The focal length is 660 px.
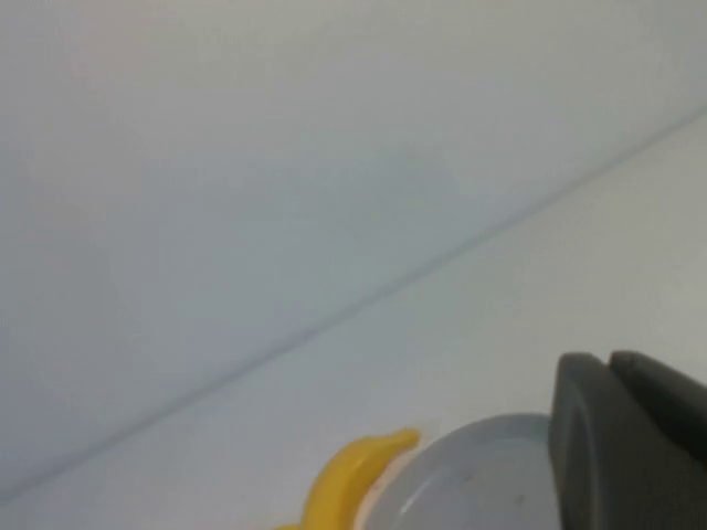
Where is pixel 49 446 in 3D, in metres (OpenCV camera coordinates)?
(-0.383, 0.227, 0.872)

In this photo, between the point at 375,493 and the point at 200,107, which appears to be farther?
the point at 200,107

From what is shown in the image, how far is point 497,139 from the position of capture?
2.495 feet

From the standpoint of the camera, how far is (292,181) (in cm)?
75.3

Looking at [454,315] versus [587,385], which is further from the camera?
[454,315]

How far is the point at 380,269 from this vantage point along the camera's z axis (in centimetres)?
81.2

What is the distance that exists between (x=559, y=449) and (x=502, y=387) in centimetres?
43.4

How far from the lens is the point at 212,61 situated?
68.4 centimetres

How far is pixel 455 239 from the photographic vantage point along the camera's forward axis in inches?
31.59

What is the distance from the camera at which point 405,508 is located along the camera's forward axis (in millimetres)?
475

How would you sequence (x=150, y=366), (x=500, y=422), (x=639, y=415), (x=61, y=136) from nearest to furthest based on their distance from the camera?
1. (x=639, y=415)
2. (x=500, y=422)
3. (x=61, y=136)
4. (x=150, y=366)

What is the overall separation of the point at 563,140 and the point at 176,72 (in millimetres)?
436

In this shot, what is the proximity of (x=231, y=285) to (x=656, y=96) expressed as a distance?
1.766 ft

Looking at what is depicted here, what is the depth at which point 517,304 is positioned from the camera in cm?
62.9

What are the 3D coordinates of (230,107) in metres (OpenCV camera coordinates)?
(-0.121, -0.175, 0.707)

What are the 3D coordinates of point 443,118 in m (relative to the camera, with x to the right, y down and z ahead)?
(0.111, -0.172, 0.744)

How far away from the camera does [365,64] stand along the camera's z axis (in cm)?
70.8

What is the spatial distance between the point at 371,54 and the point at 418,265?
0.831 feet

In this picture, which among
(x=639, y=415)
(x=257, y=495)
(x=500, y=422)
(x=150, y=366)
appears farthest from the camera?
(x=150, y=366)

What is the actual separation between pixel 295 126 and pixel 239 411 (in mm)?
331

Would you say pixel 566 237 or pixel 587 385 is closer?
pixel 587 385

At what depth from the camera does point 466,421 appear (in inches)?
20.61

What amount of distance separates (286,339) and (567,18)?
488 millimetres
